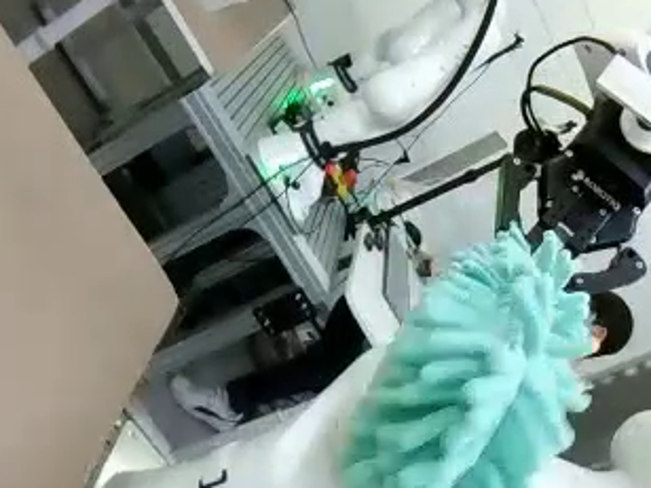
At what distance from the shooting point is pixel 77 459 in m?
0.655

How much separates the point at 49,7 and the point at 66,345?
2104 mm

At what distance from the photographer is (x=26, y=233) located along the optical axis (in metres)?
0.758

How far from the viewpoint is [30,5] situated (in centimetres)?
244.3

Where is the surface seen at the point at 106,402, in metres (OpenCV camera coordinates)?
(-0.224, 0.157, 0.743)

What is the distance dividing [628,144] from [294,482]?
0.385 m

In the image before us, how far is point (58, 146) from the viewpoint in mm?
915

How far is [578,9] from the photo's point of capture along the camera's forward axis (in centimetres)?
308.8

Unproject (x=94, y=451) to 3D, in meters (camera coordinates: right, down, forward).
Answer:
(-0.221, 0.192, 0.681)

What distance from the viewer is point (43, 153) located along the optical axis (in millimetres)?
873

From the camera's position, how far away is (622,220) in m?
0.498

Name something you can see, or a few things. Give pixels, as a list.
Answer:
- duster (468, 396)

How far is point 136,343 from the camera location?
2.771ft
